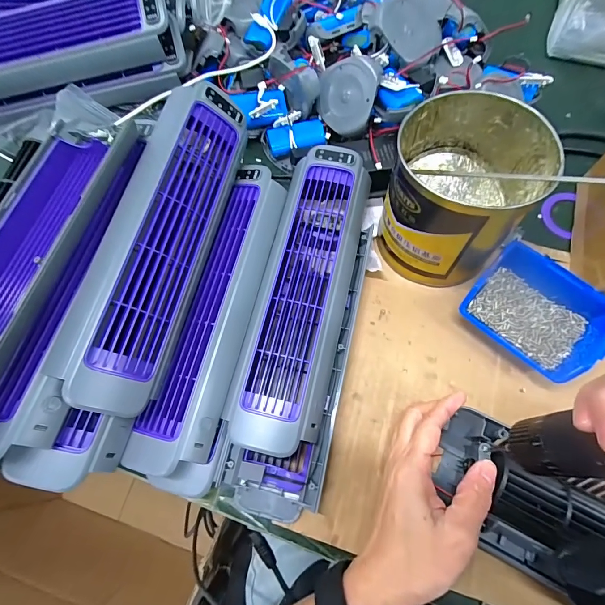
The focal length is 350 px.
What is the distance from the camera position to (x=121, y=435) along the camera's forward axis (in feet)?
0.93

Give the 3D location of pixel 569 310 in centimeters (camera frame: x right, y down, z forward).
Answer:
(25.1, 0.8, 33.1)

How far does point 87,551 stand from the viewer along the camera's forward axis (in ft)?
2.36

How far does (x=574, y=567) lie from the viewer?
0.661 ft

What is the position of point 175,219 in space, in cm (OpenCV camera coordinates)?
(-10.8, -7.0, 30.1)

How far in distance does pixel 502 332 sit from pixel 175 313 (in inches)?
11.76

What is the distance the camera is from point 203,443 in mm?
288

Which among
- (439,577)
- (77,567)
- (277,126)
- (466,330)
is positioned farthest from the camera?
(77,567)

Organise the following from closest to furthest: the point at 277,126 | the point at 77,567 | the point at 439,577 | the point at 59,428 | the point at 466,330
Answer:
the point at 439,577 < the point at 59,428 < the point at 466,330 < the point at 277,126 < the point at 77,567

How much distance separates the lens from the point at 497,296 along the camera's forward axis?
0.34m

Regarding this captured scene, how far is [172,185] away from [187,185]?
0.54 inches

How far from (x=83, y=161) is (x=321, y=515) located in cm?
38.2

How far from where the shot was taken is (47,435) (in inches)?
9.87

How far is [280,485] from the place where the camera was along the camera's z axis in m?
0.30

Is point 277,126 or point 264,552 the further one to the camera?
point 277,126

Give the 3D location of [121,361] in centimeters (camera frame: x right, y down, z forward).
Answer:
(-13.4, 4.4, 26.1)

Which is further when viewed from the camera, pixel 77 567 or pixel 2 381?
pixel 77 567

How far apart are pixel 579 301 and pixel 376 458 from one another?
234mm

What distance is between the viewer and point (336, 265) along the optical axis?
0.33 metres

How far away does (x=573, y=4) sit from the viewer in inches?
16.96

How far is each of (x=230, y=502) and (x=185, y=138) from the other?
32.5 cm

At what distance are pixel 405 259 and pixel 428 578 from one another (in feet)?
0.81

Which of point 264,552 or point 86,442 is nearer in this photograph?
point 86,442
